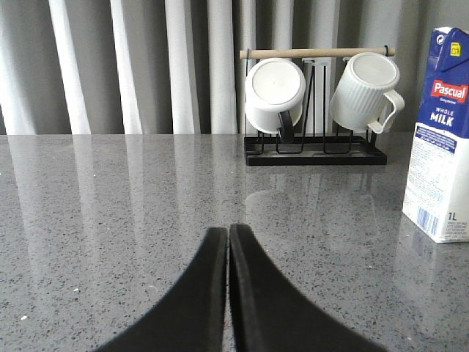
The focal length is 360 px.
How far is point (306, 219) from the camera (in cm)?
40.6
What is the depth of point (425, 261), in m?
0.330
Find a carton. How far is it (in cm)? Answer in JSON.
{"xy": [437, 188], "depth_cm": 35.9}
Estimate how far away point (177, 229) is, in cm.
38.8
